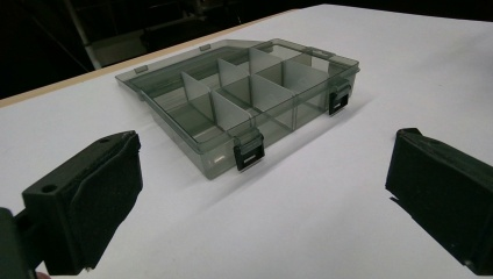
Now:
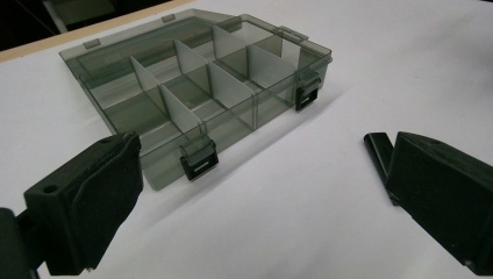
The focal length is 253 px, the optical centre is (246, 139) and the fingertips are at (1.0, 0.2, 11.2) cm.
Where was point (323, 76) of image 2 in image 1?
[352, 84]
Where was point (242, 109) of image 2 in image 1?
[283, 109]
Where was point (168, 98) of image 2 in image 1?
[217, 102]
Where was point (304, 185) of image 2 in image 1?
[344, 174]
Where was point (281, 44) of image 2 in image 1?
[311, 61]
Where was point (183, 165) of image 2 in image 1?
[235, 155]
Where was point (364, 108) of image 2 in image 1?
[393, 111]
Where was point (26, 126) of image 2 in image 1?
[91, 133]
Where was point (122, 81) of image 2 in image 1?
[173, 95]
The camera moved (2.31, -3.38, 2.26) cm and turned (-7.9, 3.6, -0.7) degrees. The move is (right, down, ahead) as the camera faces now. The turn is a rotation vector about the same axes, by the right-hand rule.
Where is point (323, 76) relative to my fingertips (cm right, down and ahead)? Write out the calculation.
In image 1: (352, 84)
Lens distortion: small
Without the rotation = (352, 84) rotated by (7.9, -3.6, 0.7) degrees = (338, 49)
Shift in y = 49 − 76 = -27 px
Pixels from centre = 49 − 139 = -90 px
Depth = (focal length × move down − pixels from centre × move ahead) ÷ shift = (253 × (-3.38) − (-90) × 2.26) ÷ (-27) = (-855.14 − (-203.4)) ÷ (-27) = -651.74 ÷ (-27) = 24.1 cm
Right of the camera = (x − centre x) × depth ÷ focal length = (323 − 246) × 24.1 ÷ 253 = 7.3 cm
Down from the camera = (y − centre y) × depth ÷ focal length = (76 − 139) × 24.1 ÷ 253 = -6.0 cm
Offset = (right, down, depth) − fingertips = (7.3, -6.0, 24.1) − (1.0, 0.2, 11.2) = (6.3, -6.2, 12.9) cm
Would the fingertips close on that exact spot? no
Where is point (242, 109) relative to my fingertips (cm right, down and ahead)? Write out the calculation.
In image 1: (283, 109)
Lens distortion: small
Without the rotation = (283, 109) rotated by (7.9, -3.6, 0.7) degrees = (268, 74)
Shift in y = 74 − 109 = -35 px
Pixels from centre = 74 − 139 = -65 px
Depth = (focal length × move down − pixels from centre × move ahead) ÷ shift = (253 × (-3.38) − (-65) × 2.26) ÷ (-35) = (-855.14 − (-146.9)) ÷ (-35) = -708.24 ÷ (-35) = 20.2 cm
Right of the camera = (x − centre x) × depth ÷ focal length = (242 − 246) × 20.2 ÷ 253 = -0.3 cm
Down from the camera = (y − centre y) × depth ÷ focal length = (109 − 139) × 20.2 ÷ 253 = -2.4 cm
Offset = (right, down, depth) − fingertips = (-0.3, -2.4, 20.2) − (1.0, 0.2, 11.2) = (-1.3, -2.6, 9.0) cm
Would the fingertips close on that exact spot? no
